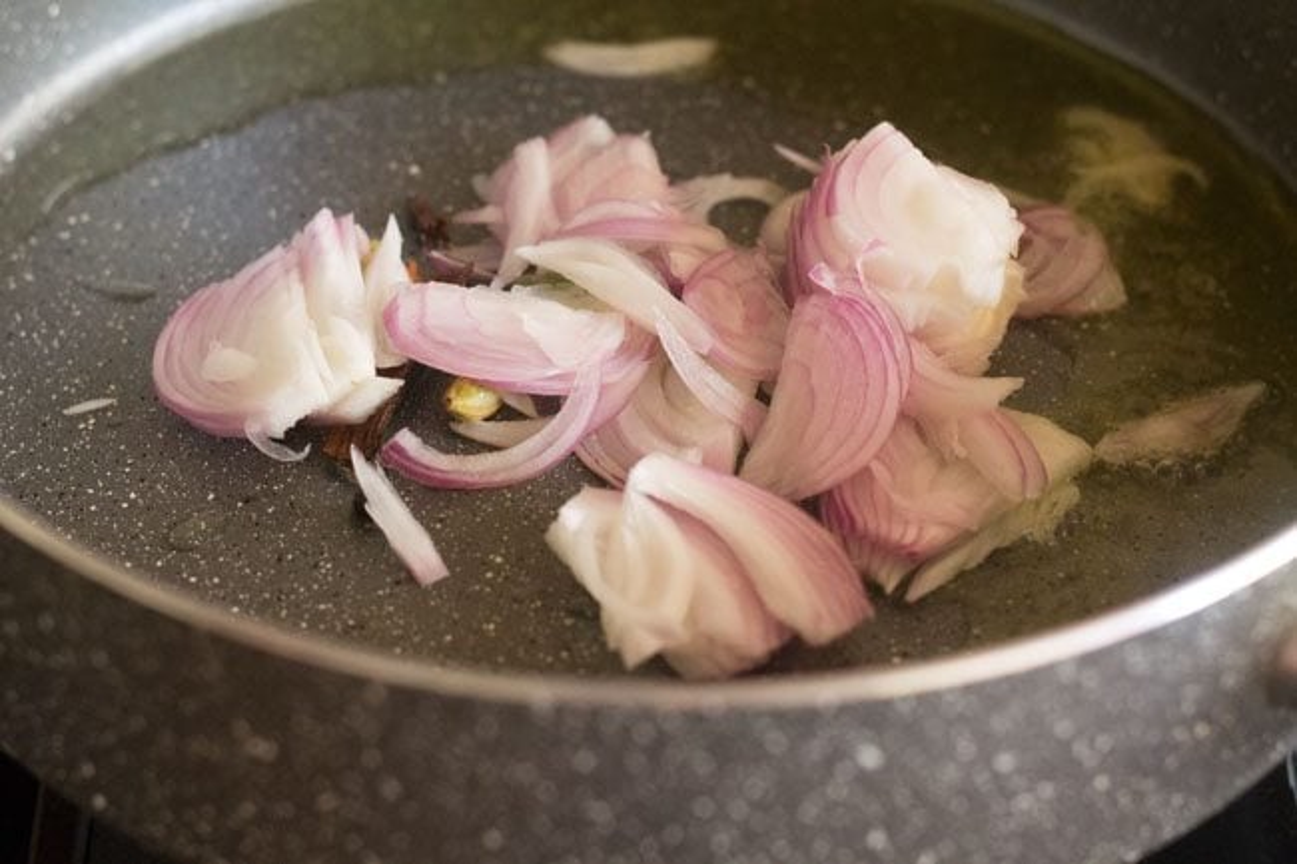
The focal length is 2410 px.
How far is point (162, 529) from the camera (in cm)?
40.0
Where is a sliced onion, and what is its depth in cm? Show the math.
Location: (509, 336)
Endpoints: (386, 320), (643, 354)
Apparent size = √((643 − 386)² + (354 − 320)²) = 259 px
True size ≈ 4.4 cm
Distance from the camera = focal length × true size / apparent size = 2410 × 4.4 / 259 = 40.9 cm
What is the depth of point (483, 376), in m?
0.408
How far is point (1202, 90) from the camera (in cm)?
49.9
